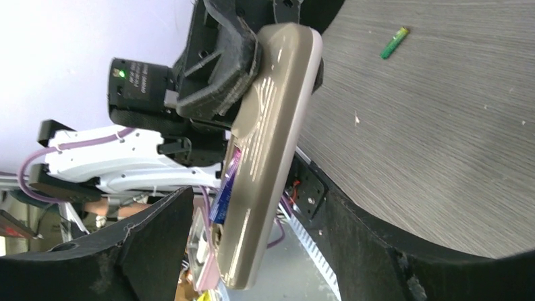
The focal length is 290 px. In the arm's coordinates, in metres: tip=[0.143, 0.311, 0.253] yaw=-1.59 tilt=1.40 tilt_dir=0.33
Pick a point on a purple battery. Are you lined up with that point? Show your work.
Purple battery: at (231, 177)
Going straight down, the gripper lands at: (258, 195)
Error right in the image ≈ -0.003 m
Error up in the image ≈ 0.009 m
Image right, in the arm's axes = (cos(yaw), sin(yaw)) = (cos(-1.59), sin(-1.59)) = (-0.019, -1.000)
Image up, in the arm's axes = (-sin(yaw), cos(yaw)) = (1.000, -0.019)
Move = error right × image right + error up × image up = -0.003 × (-0.019, -1.000) + 0.009 × (1.000, -0.019) = (0.009, 0.003) m
New position = tip + move = (0.143, 0.311) + (0.009, 0.003) = (0.152, 0.314) m
Length of the move = √(0.009² + 0.003²) = 0.009 m
Lined up (within 0.02 m)? 0.009 < 0.02, so yes
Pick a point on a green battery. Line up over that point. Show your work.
Green battery: at (395, 42)
Going straight down, the gripper lands at: (258, 195)
Error right in the image ≈ -0.063 m (measured parallel to the ground, though from here the point appears right of the landing spot)
Error up in the image ≈ 0.226 m
Image right, in the arm's axes = (cos(yaw), sin(yaw)) = (cos(-1.59), sin(-1.59)) = (-0.019, -1.000)
Image up, in the arm's axes = (-sin(yaw), cos(yaw)) = (1.000, -0.019)
Move = error right × image right + error up × image up = -0.063 × (-0.019, -1.000) + 0.226 × (1.000, -0.019) = (0.227, 0.059) m
New position = tip + move = (0.143, 0.311) + (0.227, 0.059) = (0.370, 0.370) m
Length of the move = √(0.227² + 0.059²) = 0.235 m
Lined up before moving (within 0.02 m)? 0.235 ≥ 0.02, so no
